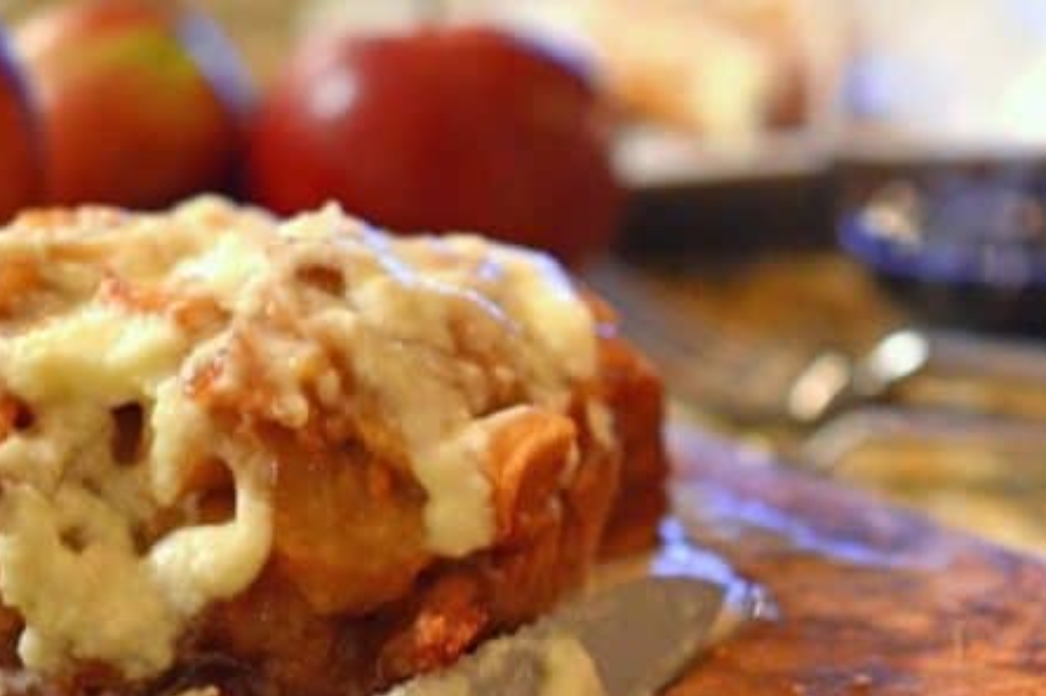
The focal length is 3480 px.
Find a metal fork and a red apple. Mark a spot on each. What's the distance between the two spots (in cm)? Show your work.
Metal fork: at (1030, 372), depth ≈ 74.4 cm
Red apple: at (438, 139), depth ≈ 80.4 cm
Difference across the image ≈ 14.5 cm
Depth difference = 80.4 − 74.4 = 6.0 cm
Total distance = √(difference across the image² + depth difference²) = √(14.5² + 6.0²) = 15.7 cm
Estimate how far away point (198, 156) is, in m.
0.824
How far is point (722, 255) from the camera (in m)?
0.906
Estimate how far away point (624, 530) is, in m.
0.633
